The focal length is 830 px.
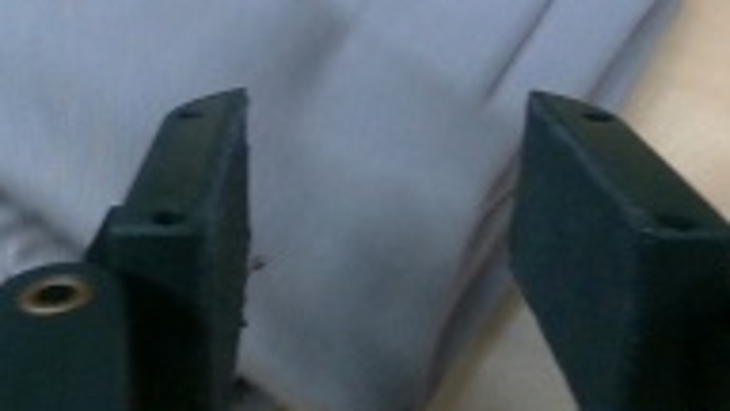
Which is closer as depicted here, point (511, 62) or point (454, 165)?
point (454, 165)

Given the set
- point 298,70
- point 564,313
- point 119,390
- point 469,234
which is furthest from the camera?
point 298,70

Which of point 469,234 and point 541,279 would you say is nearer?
point 541,279

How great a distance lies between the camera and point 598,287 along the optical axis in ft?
0.272

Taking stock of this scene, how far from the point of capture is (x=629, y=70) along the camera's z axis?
0.564ft

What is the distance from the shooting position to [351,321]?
0.119 m

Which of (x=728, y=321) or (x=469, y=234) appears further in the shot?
(x=469, y=234)

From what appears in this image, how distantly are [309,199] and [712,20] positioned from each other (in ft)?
0.337

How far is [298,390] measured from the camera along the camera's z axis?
0.111 metres

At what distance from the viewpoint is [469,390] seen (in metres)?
0.149

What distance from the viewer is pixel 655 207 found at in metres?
0.078

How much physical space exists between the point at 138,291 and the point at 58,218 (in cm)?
6.5

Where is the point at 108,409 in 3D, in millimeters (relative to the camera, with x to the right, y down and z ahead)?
(-17, 14, 56)

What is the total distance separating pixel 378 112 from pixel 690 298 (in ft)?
0.274

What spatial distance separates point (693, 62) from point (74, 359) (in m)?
0.151

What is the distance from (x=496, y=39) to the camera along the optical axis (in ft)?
0.558

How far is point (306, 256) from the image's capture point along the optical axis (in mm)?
125

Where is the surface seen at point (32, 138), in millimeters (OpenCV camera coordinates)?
(-57, -11, 138)

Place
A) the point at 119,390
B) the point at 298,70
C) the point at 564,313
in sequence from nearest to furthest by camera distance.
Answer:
1. the point at 119,390
2. the point at 564,313
3. the point at 298,70

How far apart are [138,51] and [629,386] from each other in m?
0.108

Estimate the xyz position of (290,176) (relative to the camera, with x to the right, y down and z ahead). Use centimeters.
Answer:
(-1.2, -0.5, 13.7)

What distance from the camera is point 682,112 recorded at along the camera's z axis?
170 mm
